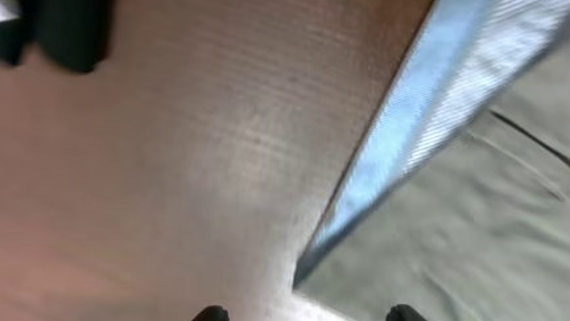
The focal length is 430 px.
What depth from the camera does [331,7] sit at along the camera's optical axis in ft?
0.499

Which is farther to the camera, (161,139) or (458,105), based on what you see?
(161,139)

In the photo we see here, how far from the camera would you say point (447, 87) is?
154 millimetres

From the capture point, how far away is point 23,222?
0.223 meters

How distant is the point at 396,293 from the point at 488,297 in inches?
1.61

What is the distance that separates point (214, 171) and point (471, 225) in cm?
11.0

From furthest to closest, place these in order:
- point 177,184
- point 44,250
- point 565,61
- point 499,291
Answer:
point 44,250 > point 177,184 > point 499,291 > point 565,61

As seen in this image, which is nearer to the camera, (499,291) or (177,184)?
(499,291)

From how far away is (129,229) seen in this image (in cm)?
21.1

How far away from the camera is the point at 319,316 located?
0.685 feet

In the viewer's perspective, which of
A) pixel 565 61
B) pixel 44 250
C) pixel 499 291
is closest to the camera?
pixel 565 61

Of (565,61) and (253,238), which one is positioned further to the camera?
(253,238)

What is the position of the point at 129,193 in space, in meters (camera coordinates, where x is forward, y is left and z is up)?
(0.202, 0.072, -0.015)

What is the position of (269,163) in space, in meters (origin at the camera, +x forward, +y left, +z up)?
(0.181, 0.006, -0.001)

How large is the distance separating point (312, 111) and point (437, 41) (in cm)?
5.2

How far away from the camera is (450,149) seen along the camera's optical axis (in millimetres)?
163

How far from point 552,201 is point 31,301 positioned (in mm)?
270

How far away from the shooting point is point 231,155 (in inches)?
7.23

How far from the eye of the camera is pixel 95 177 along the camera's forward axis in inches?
7.96

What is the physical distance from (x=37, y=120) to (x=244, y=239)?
10.6 cm

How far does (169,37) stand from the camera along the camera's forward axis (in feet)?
0.554

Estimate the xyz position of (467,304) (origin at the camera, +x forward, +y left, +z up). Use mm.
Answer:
(173, -76, -60)

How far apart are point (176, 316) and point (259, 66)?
5.61 inches
